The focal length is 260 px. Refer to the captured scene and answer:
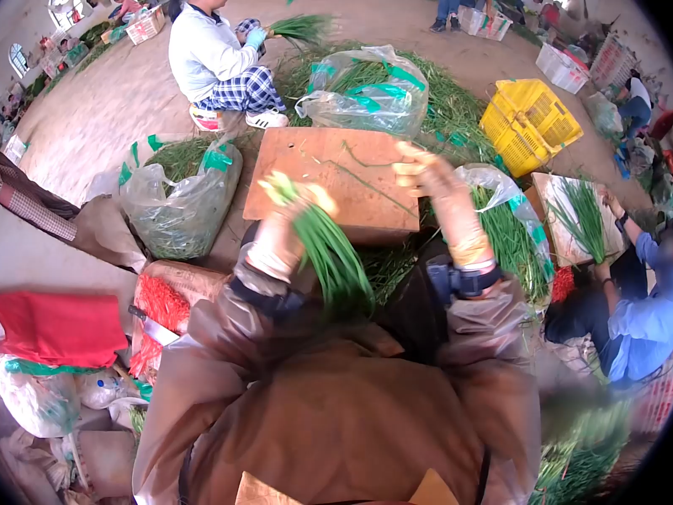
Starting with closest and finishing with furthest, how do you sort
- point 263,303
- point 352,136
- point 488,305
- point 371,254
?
1. point 488,305
2. point 263,303
3. point 352,136
4. point 371,254

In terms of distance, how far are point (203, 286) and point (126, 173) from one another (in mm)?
503

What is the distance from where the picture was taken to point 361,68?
99.3 cm

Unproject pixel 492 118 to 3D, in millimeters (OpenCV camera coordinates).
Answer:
(897, -729, 1114)

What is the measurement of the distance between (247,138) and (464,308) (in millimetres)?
1236

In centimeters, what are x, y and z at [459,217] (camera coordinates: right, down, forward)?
(15.2, -4.1, 28.9)

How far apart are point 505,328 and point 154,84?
91.56 inches

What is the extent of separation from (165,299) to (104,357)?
355 mm

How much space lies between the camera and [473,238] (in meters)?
0.289

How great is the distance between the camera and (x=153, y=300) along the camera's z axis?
27.93 inches

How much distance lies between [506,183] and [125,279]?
1406 millimetres

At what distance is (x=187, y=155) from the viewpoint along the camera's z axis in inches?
35.00

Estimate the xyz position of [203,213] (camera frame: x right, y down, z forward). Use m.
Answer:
(-0.494, -0.142, 0.863)

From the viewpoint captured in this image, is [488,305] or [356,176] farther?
[356,176]

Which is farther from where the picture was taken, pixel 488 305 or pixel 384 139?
pixel 384 139

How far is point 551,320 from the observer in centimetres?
77.3

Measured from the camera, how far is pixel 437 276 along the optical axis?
0.346 m

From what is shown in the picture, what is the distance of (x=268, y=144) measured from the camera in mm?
795

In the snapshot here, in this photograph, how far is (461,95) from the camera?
1.338m

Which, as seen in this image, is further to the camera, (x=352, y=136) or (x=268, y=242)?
(x=352, y=136)

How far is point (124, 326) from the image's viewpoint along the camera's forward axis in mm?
708

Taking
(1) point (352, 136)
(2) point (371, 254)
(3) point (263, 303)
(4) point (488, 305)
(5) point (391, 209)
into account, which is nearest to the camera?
(4) point (488, 305)

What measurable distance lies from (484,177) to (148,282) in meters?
1.260
